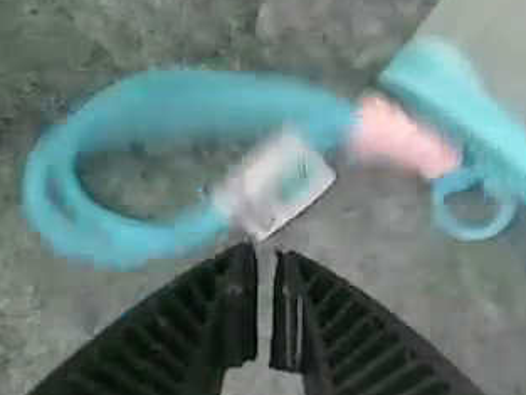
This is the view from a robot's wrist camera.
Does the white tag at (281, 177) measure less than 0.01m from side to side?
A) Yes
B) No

B) No

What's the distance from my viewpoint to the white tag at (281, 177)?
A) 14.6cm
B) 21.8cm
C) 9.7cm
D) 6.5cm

B) 21.8cm

